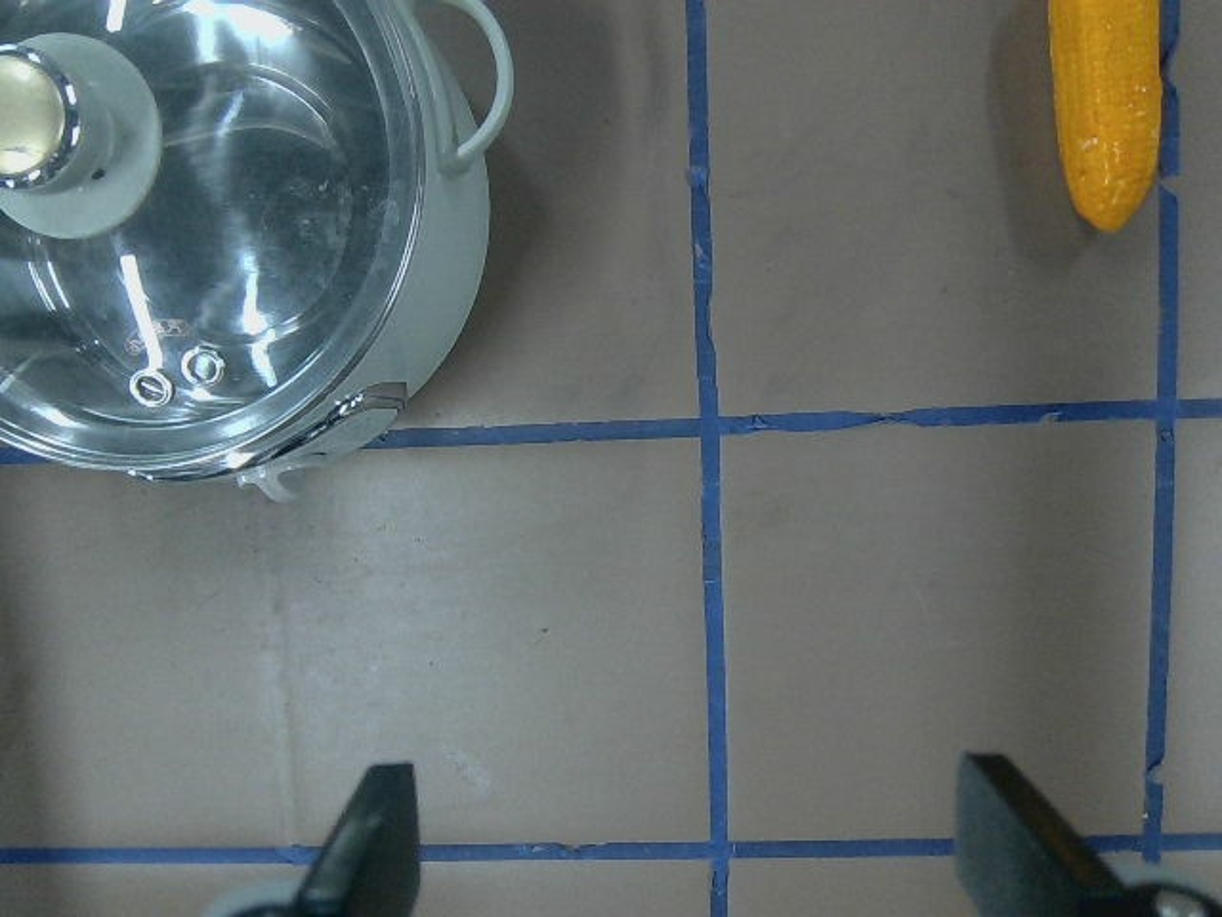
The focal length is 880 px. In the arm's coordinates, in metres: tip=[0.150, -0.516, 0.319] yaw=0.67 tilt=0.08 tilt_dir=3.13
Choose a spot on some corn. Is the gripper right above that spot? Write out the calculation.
Corn: at (1104, 39)
Spot straight below the gripper: (676, 540)
Gap right in the image ≈ 0.199 m
Gap up in the image ≈ 0.235 m
Image right, in the arm's axes = (cos(yaw), sin(yaw)) = (cos(0.67), sin(0.67)) = (0.784, 0.621)
Image up, in the arm's axes = (-sin(yaw), cos(yaw)) = (-0.621, 0.784)
Move = gap right · image right + gap up · image up = 0.199 · (0.784, 0.621) + 0.235 · (-0.621, 0.784) = (0.010, 0.308) m
New position = tip + move = (0.150, -0.516) + (0.010, 0.308) = (0.160, -0.208) m
Distance to move = √(0.010² + 0.308²) = 0.308 m
Lined up (within 0.02 m)? 0.308 ≥ 0.02, so no
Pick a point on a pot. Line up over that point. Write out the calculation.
Pot: at (243, 182)
Spot straight below the gripper: (676, 540)
Gap right in the image ≈ -0.172 m
Gap up in the image ≈ 0.164 m
Image right, in the arm's axes = (cos(yaw), sin(yaw)) = (cos(0.67), sin(0.67)) = (0.784, 0.621)
Image up, in the arm's axes = (-sin(yaw), cos(yaw)) = (-0.621, 0.784)
Move = gap right · image right + gap up · image up = -0.172 · (0.784, 0.621) + 0.164 · (-0.621, 0.784) = (-0.237, 0.022) m
New position = tip + move = (0.150, -0.516) + (-0.237, 0.022) = (-0.087, -0.494) m
Distance to move = √((-0.237)² + 0.022²) = 0.238 m
Lined up already (within 0.02 m)? 0.238 ≥ 0.02, so no
